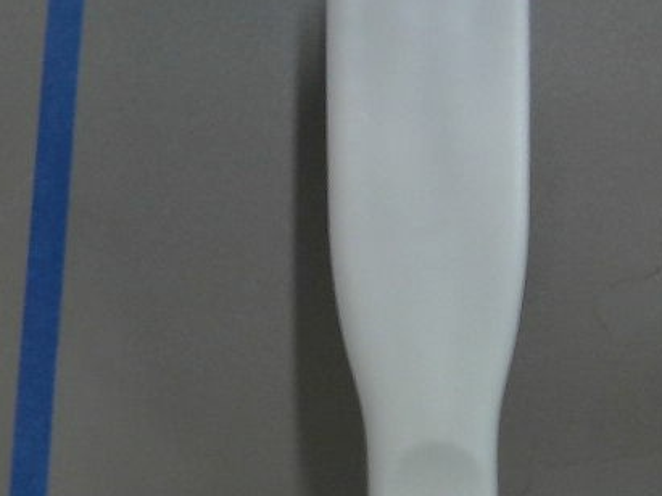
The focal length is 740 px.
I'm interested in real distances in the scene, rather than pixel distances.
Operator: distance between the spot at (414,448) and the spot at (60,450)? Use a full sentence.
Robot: distance from the spot at (414,448) to the spot at (60,450) is roughly 11.6cm
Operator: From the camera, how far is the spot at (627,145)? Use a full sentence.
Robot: The z-distance from the camera to the spot at (627,145) is 21.1cm.
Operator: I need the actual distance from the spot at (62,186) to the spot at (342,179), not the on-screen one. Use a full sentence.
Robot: The segment joining the spot at (62,186) and the spot at (342,179) has a length of 10.5cm.
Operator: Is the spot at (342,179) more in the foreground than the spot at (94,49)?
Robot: Yes.
